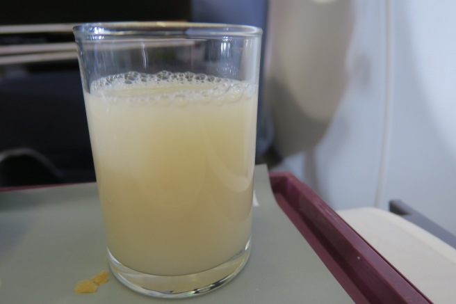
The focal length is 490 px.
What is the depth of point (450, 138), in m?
0.229
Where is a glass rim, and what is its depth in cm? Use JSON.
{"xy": [165, 30], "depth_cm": 15.6}
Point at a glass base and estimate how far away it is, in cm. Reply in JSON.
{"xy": [180, 282], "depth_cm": 18.0}
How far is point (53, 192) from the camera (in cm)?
24.8
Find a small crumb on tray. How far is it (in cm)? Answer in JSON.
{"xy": [92, 283], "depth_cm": 18.6}
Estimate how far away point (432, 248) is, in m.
0.211
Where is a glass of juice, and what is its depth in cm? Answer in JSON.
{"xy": [172, 147], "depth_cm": 16.3}
